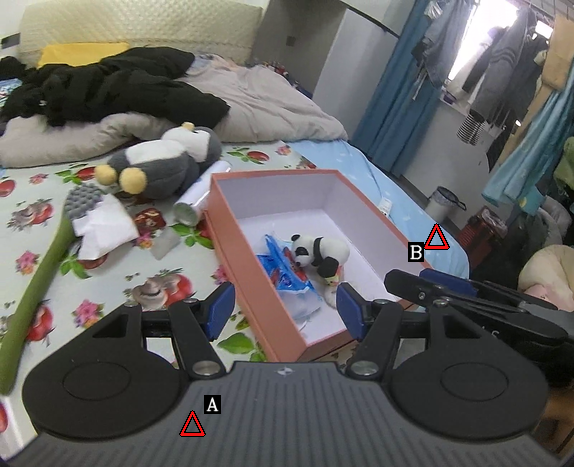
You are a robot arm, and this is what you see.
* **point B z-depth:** 77 cm
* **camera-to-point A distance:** 4 cm
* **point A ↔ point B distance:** 89 cm
